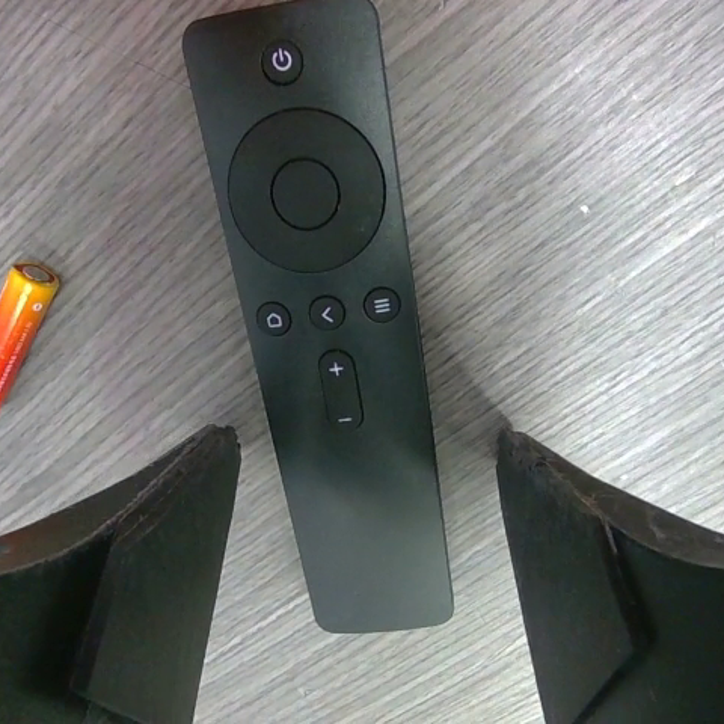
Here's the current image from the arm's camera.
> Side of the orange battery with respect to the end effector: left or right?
left
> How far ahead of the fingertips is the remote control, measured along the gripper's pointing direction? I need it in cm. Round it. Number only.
1
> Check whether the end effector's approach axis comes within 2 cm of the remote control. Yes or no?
No.
